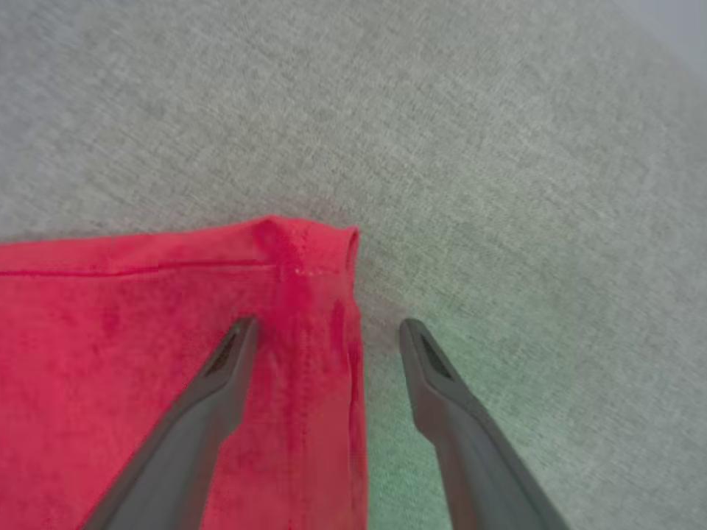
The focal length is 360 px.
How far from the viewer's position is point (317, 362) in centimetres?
10.3

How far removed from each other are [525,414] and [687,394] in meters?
0.075

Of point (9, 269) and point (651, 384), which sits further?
point (651, 384)

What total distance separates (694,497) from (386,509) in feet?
0.432

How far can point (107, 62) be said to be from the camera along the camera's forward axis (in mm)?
102

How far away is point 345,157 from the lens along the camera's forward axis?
117mm

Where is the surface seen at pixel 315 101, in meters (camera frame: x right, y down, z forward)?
(-0.012, -0.052, 0.115)

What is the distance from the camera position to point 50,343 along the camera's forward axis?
100 mm

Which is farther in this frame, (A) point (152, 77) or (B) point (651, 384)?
(B) point (651, 384)

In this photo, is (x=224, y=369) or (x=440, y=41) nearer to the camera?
(x=224, y=369)

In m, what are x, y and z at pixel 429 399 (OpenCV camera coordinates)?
(0.017, 0.030, 0.082)

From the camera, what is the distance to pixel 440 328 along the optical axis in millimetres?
124

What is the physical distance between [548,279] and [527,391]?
0.039 metres

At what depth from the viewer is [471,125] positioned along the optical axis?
126mm

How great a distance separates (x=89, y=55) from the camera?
101 millimetres

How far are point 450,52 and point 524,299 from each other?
0.287 feet

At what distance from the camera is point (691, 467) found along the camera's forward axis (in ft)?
0.491

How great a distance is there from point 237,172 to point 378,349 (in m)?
0.072

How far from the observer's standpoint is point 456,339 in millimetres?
125

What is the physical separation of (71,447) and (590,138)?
0.663 ft

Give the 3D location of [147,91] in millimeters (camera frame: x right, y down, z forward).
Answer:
(-62, -53, 104)
